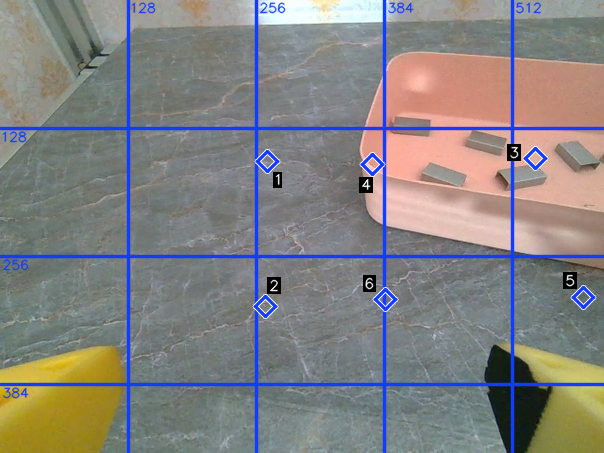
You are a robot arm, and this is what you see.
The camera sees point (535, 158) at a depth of 23.7 centimeters.
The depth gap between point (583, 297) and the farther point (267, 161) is 8.1 centimeters.
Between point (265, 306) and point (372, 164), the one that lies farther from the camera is point (372, 164).
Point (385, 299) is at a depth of 18.2 centimeters.
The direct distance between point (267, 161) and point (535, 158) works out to 17.5 centimeters.
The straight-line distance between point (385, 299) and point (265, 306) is 5.9 centimeters.
